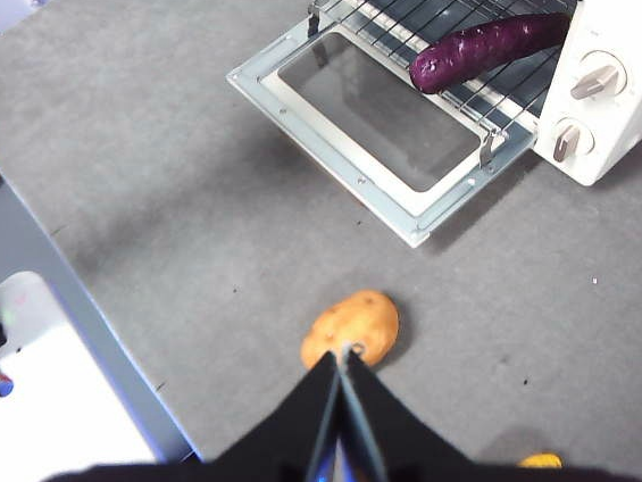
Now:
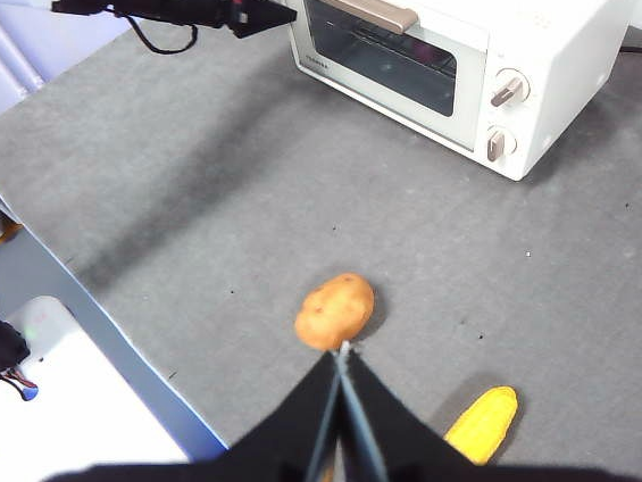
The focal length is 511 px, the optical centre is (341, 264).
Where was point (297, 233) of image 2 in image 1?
[315, 225]
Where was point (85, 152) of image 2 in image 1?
[79, 99]
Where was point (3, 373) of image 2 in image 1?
out of view
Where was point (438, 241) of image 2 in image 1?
[483, 252]
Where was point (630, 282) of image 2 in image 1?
out of view
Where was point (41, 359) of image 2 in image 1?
[18, 349]
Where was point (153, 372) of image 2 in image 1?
[140, 378]
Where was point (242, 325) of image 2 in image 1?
[243, 334]
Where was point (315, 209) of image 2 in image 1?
[339, 196]
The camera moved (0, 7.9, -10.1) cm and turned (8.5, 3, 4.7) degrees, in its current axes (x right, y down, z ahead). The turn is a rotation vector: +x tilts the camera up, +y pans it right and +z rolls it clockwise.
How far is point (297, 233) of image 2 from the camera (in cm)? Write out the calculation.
In image 1: (315, 225)
Lens distortion: small
Without the rotation = (315, 225) rotated by (-8.5, -3, -4.7) degrees = (288, 304)
Parallax in y = 304 - 233 = 71 px
Pixels from centre = 304 - 264 = 40 px
Depth = (focal length * move down - pixels from centre * move ahead) / parallax = (511 * 7.9 - 40 * (-10.1)) / 71 = (4036.9 - (-404)) / 71 = 4440.9 / 71 = 62.5 cm
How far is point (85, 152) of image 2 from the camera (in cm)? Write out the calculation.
In image 1: (79, 99)
Lens distortion: small
Without the rotation = (79, 99) rotated by (-8.5, -3, -4.7) degrees = (44, 199)
Parallax in y = 199 - 152 = 47 px
Pixels from centre = 199 - 264 = -65 px
Depth = (focal length * move down - pixels from centre * move ahead) / parallax = (511 * 7.9 - (-65) * (-10.1)) / 47 = (4036.9 - 656.5) / 47 = 3380.4 / 47 = 71.9 cm
